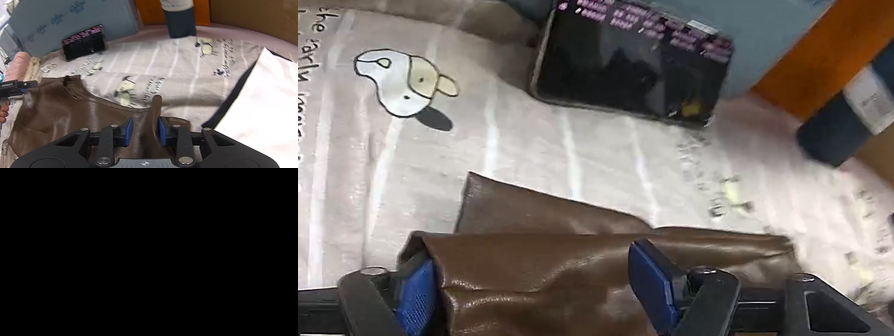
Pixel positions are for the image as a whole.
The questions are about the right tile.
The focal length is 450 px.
Measure the width of the phone located at (632, 56) from the image.
A) 37mm B) 74mm C) 9mm D) 18mm
B) 74mm
Need depth of the phone located at (632, 56) from the camera.
A) 168mm B) 500mm C) 290mm D) 97mm
C) 290mm
